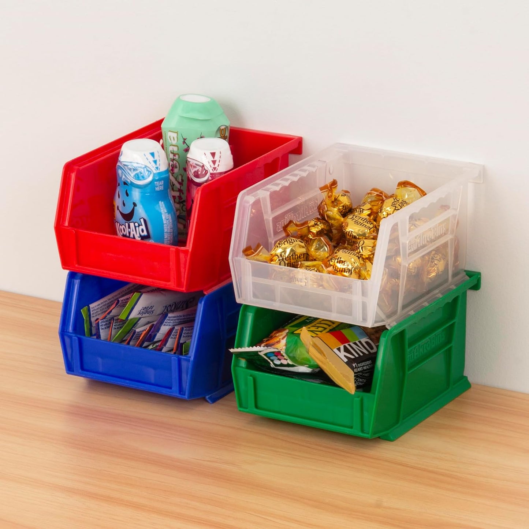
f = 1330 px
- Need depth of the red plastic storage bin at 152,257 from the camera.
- 86 cm from the camera.
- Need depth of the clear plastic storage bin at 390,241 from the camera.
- 81 cm from the camera.
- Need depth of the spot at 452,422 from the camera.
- 88 cm from the camera.
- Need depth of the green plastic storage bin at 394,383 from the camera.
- 84 cm from the camera.
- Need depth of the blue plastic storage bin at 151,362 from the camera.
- 89 cm from the camera.
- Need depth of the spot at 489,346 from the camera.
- 92 cm from the camera.
